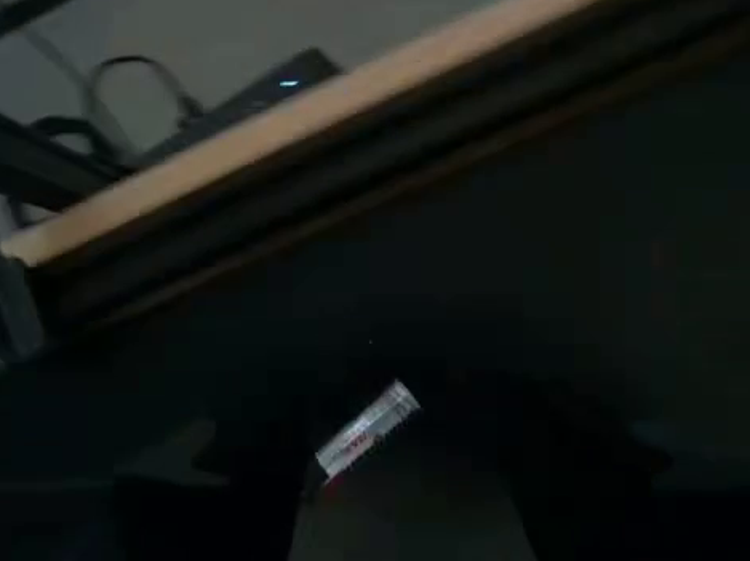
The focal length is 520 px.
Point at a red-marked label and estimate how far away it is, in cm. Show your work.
Location: (368, 429)
Edge pixels: (320, 469), (410, 392)
Span in pixels = √((410 - 320)² + (469 - 392)²) = 118 px
Real span ≈ 3.6 cm
Depth = focal length × real span / span in pixels = 520 × 3.6 / 118 = 15.9 cm
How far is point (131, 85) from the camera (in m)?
1.158
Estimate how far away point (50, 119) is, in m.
1.181
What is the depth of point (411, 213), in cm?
16.4
